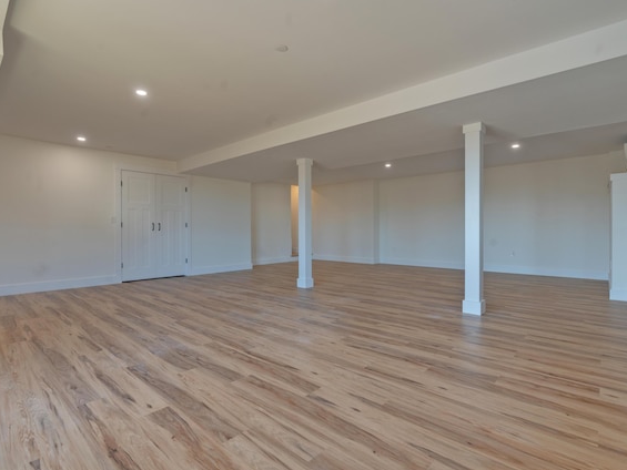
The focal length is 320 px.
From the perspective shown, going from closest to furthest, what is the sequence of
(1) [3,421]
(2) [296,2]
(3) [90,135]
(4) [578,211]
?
(1) [3,421] → (2) [296,2] → (3) [90,135] → (4) [578,211]

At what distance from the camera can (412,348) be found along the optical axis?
8.92ft

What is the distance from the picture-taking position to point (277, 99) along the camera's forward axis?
12.1 feet

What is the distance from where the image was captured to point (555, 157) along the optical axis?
654 cm

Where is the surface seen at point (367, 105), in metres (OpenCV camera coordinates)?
(0.63, -1.52, 3.77)

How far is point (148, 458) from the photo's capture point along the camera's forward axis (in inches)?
55.2

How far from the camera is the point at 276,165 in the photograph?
6.41 m

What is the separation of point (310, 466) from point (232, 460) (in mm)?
340

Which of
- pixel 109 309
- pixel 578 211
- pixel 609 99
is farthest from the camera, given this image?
pixel 578 211

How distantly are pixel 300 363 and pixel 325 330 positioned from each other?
0.82 metres

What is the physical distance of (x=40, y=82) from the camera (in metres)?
3.21

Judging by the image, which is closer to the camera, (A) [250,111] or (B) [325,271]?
(A) [250,111]

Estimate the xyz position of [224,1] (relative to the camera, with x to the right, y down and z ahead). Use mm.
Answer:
(-596, -1562, 2139)

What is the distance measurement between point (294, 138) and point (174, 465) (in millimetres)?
4032

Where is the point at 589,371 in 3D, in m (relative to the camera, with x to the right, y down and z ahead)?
(1.93, 0.96, 2.26)

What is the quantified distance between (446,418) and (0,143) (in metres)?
6.91

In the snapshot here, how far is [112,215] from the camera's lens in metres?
6.06

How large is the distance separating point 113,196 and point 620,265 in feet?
27.1

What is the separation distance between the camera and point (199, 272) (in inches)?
290

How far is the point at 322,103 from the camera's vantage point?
12.6 feet

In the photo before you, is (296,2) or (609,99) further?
(609,99)

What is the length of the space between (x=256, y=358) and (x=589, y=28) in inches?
140

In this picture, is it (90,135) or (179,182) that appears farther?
(179,182)
